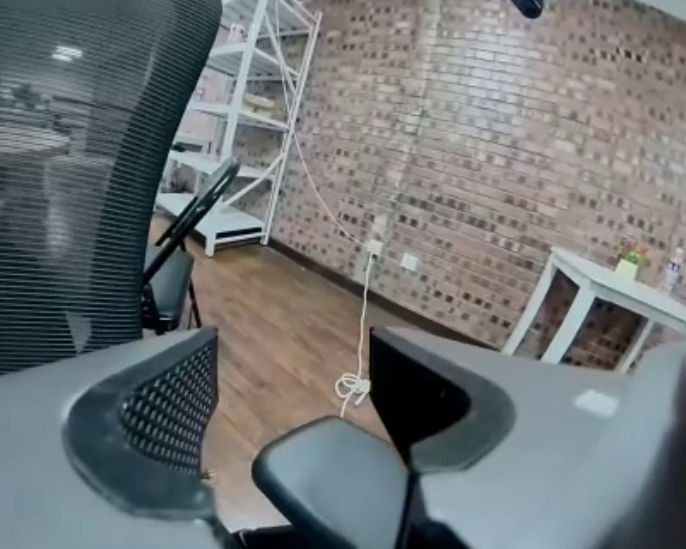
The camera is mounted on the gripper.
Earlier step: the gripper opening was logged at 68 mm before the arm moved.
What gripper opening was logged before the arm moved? 68 mm
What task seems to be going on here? No particular task is clear from this view, which just shows the gripper's open jaws in a room with chairs.
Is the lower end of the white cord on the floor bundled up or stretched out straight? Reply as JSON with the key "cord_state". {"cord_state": "bundled up"}
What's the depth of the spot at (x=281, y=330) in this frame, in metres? 1.29
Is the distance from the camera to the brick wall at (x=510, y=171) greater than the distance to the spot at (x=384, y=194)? no
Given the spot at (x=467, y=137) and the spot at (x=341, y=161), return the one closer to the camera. spot at (x=467, y=137)
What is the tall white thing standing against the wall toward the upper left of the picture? It is a white shelving unit.
